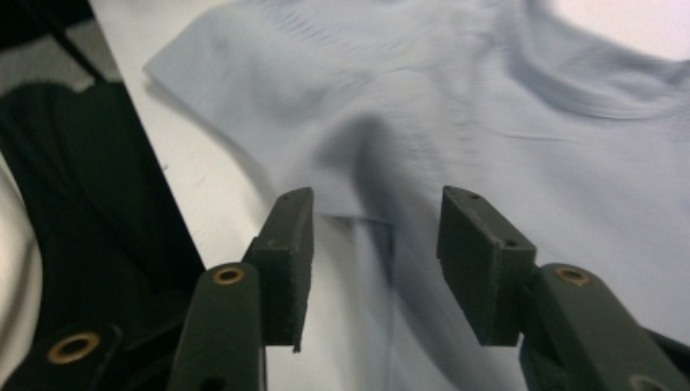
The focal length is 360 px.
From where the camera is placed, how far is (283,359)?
0.500 feet

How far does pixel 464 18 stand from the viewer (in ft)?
0.807

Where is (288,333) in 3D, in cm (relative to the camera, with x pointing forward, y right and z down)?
(7.5, -1.2, 3.0)

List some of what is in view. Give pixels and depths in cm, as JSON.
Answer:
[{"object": "cloth", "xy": [454, 123], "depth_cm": 20.5}]

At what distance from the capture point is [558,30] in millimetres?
244

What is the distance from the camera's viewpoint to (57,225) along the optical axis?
0.257 m

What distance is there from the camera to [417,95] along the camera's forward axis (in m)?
0.208

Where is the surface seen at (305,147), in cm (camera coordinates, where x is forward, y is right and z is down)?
(19.7, -2.2, -2.6)

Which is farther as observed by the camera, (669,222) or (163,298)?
(163,298)

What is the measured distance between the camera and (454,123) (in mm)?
205

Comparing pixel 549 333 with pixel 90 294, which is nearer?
pixel 549 333

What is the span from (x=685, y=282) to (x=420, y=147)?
138 millimetres

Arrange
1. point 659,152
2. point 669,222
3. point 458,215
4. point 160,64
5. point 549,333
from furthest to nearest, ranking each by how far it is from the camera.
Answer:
point 160,64
point 659,152
point 669,222
point 458,215
point 549,333

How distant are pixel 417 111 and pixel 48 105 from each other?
1.034 feet

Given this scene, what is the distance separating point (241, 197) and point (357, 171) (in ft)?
0.207

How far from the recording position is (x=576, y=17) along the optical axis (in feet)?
0.859

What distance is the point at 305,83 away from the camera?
0.217 m

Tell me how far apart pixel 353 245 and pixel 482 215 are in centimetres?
9.6
